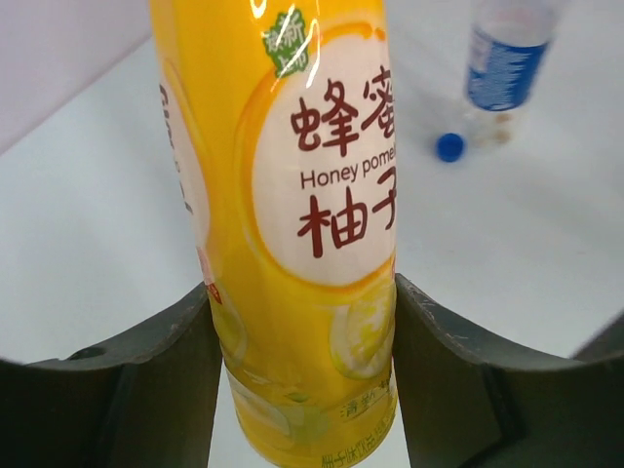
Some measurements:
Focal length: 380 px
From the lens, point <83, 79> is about 23.5 inches away.
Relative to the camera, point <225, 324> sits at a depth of 4.2 inches.
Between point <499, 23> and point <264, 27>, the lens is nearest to point <264, 27>.
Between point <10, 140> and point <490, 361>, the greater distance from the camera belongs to point <10, 140>.
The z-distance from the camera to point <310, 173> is 3.3 inches.
